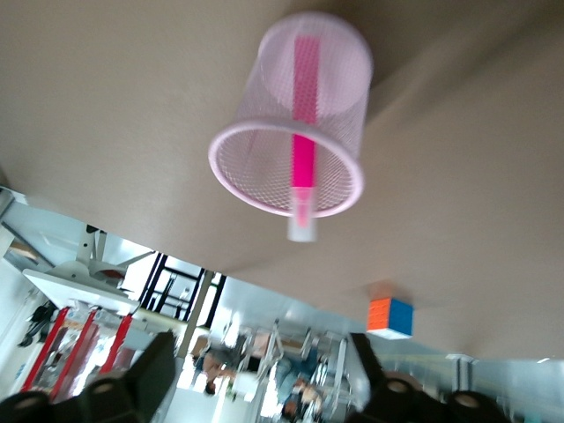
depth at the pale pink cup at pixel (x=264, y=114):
18.3 centimetres
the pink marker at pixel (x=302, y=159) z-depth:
22.9 centimetres
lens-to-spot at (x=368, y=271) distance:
57.6 centimetres
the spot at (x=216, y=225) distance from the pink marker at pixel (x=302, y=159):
33.4 centimetres
